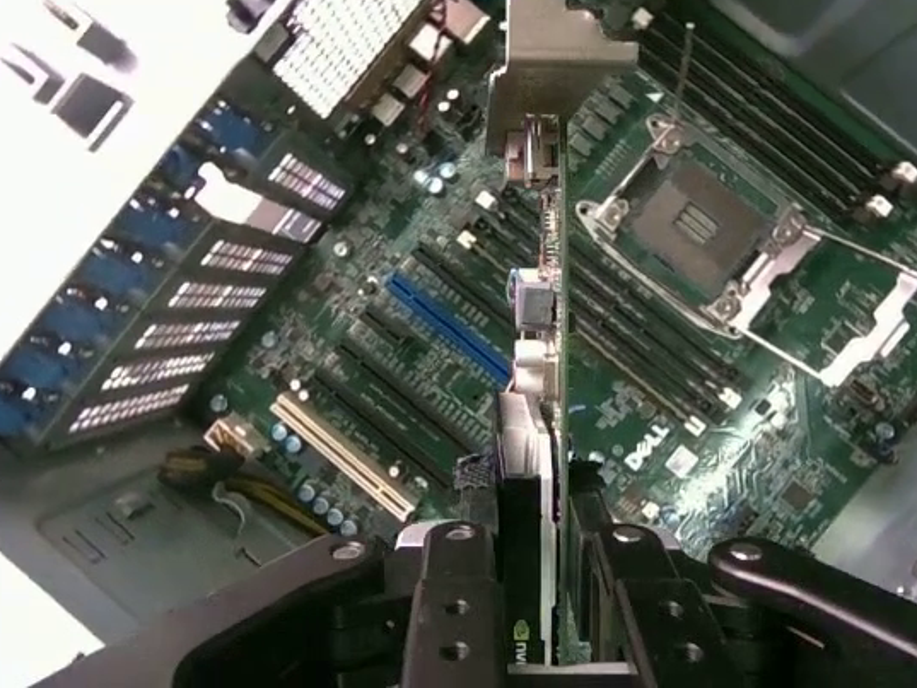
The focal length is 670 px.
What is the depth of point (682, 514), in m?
0.326
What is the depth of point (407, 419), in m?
0.334
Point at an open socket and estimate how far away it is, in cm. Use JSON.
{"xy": [697, 217], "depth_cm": 32.9}
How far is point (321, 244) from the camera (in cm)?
34.1
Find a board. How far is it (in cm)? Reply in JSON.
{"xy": [769, 434], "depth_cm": 32.5}
